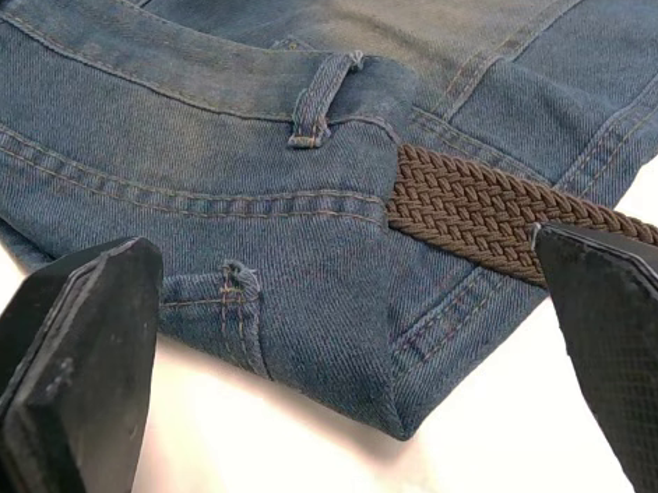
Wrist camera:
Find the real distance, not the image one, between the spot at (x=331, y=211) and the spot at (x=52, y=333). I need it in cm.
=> The distance is about 10.9 cm.
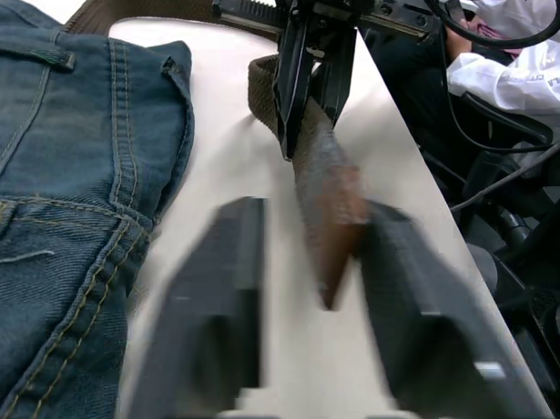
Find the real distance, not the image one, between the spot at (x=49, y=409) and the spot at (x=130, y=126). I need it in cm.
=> The distance is about 15.8 cm.
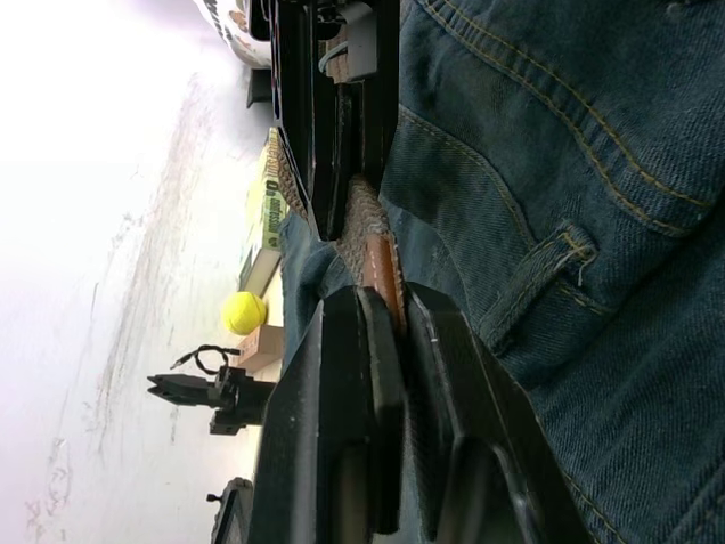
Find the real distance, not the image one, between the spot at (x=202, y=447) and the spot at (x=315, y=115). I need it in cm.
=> The distance is about 58.6 cm.
